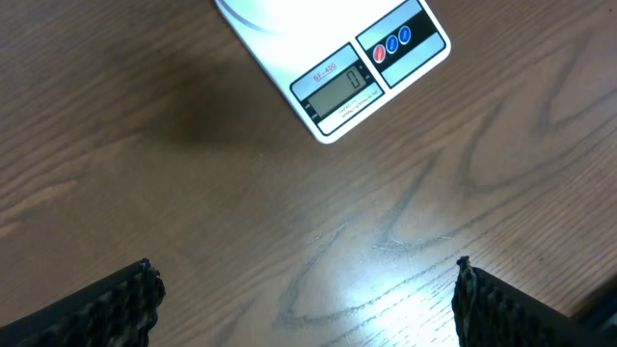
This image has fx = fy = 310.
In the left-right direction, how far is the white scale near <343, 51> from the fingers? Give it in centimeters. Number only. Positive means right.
2.8
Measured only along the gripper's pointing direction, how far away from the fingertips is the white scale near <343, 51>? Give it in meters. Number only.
0.222
